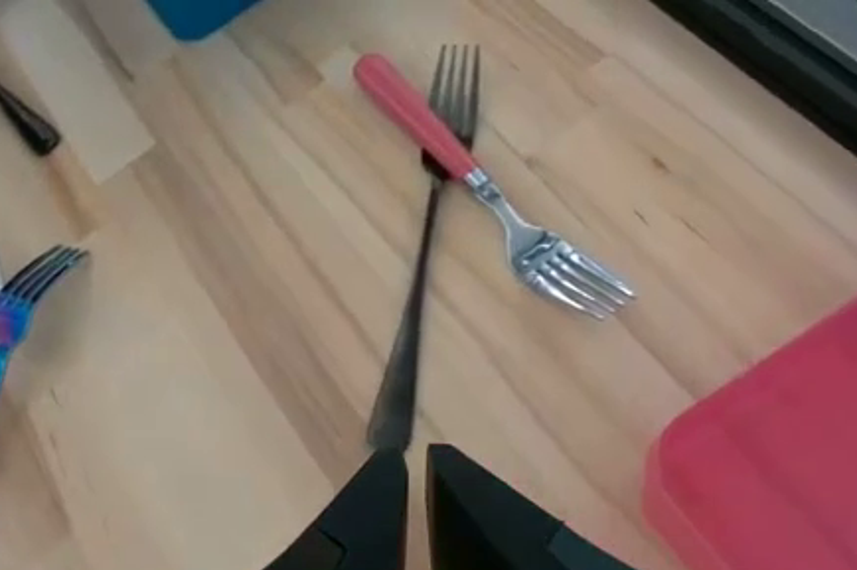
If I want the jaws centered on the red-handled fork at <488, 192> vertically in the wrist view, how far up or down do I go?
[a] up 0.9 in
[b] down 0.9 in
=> [a] up 0.9 in
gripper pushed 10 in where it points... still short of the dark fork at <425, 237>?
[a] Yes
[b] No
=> [b] No
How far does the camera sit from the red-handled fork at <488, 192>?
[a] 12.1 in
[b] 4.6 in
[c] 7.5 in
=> [a] 12.1 in
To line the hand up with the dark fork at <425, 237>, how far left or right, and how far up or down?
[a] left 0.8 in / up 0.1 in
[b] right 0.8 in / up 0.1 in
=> [b] right 0.8 in / up 0.1 in
